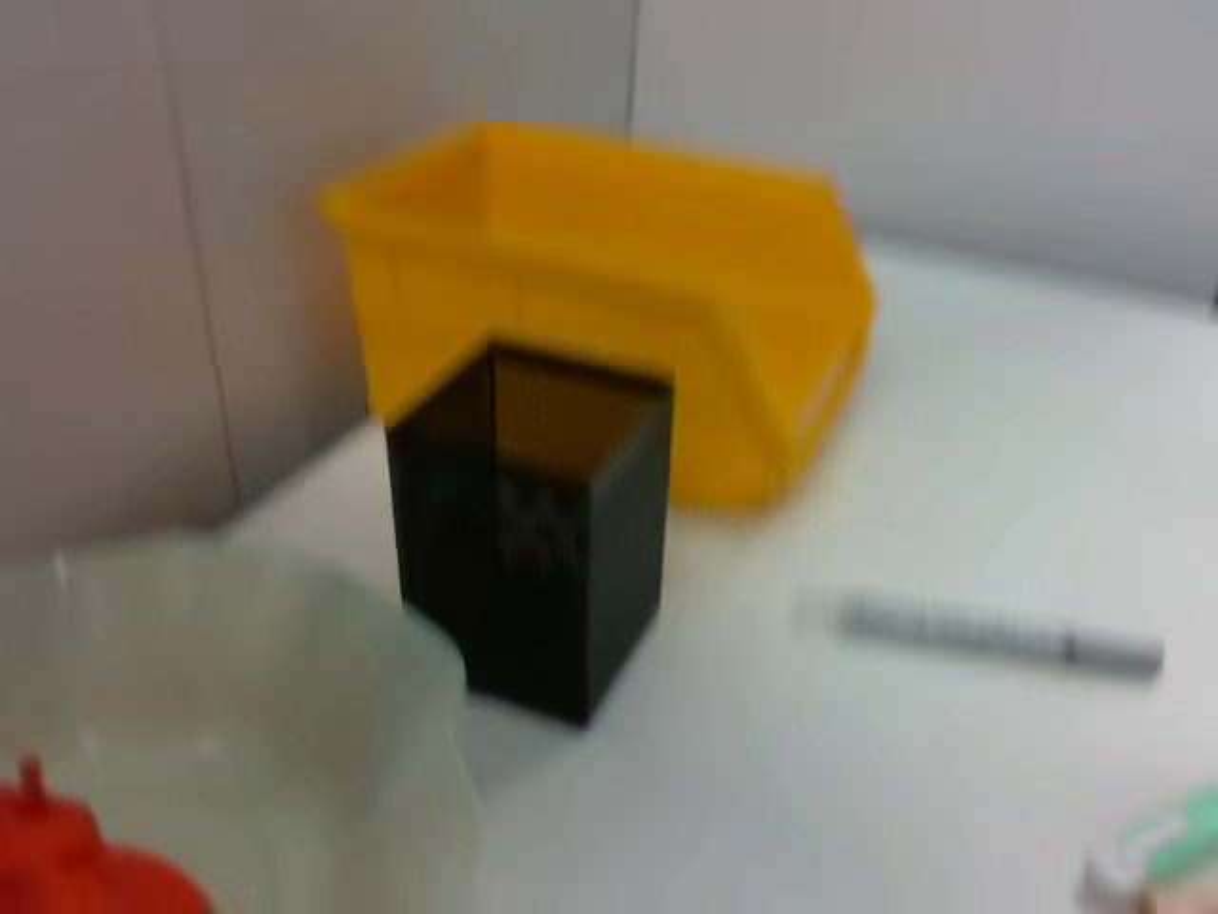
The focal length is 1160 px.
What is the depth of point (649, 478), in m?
0.386
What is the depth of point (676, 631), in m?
0.443
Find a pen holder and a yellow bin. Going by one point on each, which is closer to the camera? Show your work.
Pen holder: pixel (530, 467), depth ≈ 34.2 cm
Yellow bin: pixel (712, 315), depth ≈ 43.8 cm
Comparison: 34.2 < 43.8
Answer: pen holder
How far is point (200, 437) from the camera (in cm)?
50.8
